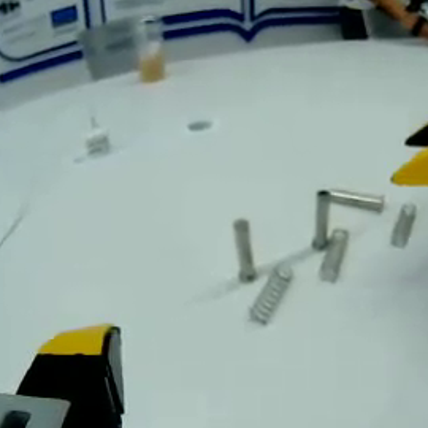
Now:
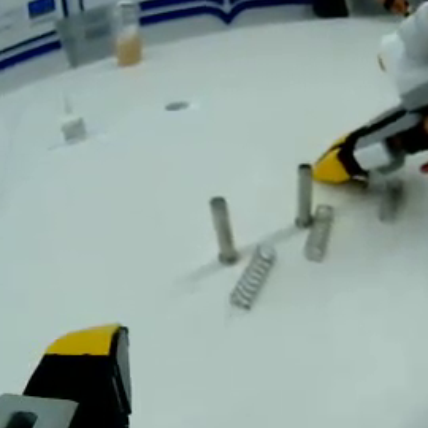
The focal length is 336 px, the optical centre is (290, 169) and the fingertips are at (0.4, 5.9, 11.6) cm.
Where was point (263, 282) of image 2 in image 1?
[280, 300]
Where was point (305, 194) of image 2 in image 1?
[322, 218]
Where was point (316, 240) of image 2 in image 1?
[331, 261]
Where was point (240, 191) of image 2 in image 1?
[261, 213]
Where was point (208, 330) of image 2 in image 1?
[223, 343]
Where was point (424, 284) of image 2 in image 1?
out of view
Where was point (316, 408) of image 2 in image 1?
[325, 417]
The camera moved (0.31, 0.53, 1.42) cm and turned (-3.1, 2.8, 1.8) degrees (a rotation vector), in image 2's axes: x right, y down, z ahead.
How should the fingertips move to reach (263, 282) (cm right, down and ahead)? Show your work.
In image 1: (280, 300)
Lens distortion: small
Corrected for the turn = (280, 300) rotated by (3.1, -2.8, -1.8) degrees = (268, 280)
Parallax in x = 268 - 263 = 5 px, too small to triangulate
Estimated depth ≈ 23.7 cm
Right of the camera ≈ -2.0 cm
Down from the camera ≈ 8.3 cm
From the fingertips = (right, down, depth) - fingertips = (-2.0, 8.3, 23.7) - (0.4, 5.9, 11.6) = (-2.4, 2.4, 12.1) cm
Would closing now pinch that exact spot? no
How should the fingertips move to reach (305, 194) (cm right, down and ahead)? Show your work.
In image 1: (322, 218)
Lens distortion: small
Corrected for the turn = (322, 218) rotated by (3.1, -2.8, -1.8) degrees = (307, 199)
Parallax in y = 199 - 194 = 5 px, too small to triangulate
Estimated depth ≈ 26.8 cm
Right of the camera = (x - centre x) * depth / focal length = (305 - 290) * 26.8 / 336 = 1.2 cm
Down from the camera = (y - centre y) * depth / focal length = (194 - 169) * 26.8 / 336 = 2.0 cm
From the fingertips = (right, down, depth) - fingertips = (1.2, 2.0, 26.8) - (0.4, 5.9, 11.6) = (0.8, -3.9, 15.2) cm
Would closing now pinch that exact spot? no
